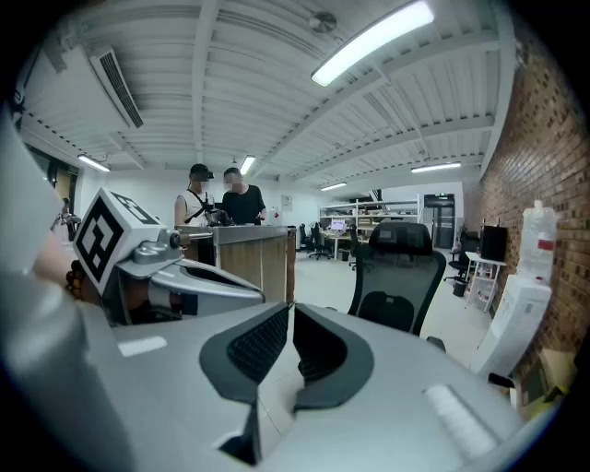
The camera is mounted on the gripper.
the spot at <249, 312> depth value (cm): 8.3
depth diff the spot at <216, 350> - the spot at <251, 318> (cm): -2.8
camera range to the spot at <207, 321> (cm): 6.6
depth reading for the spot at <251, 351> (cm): 6.6
